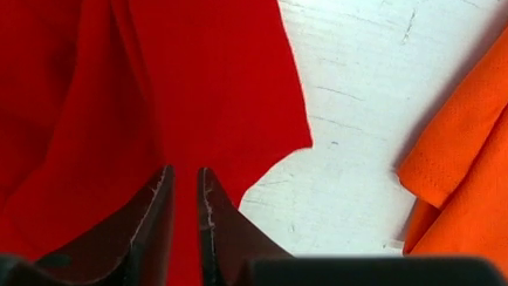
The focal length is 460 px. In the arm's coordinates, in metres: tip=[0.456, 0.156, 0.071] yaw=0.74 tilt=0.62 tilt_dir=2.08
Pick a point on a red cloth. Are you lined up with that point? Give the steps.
Red cloth: at (5, 111)
Where the gripper would land if lowered straight down: (172, 137)
Offset right in the picture ≈ -0.066 m
Offset up in the picture ≈ 0.012 m
Picture right, in the arm's axes = (cos(yaw), sin(yaw)) = (cos(0.74), sin(0.74)) = (0.738, 0.674)
Picture up, in the arm's axes = (-sin(yaw), cos(yaw)) = (-0.674, 0.738)
Move = offset right × picture right + offset up × picture up = -0.066 × (0.738, 0.674) + 0.012 × (-0.674, 0.738) = (-0.057, -0.036) m
Target = tip + move = (0.456, 0.156) + (-0.057, -0.036) = (0.399, 0.120) m
Length of the move = √((-0.057)² + (-0.036)²) = 0.067 m
Lined up (within 0.02 m)? 0.067 ≥ 0.02, so no
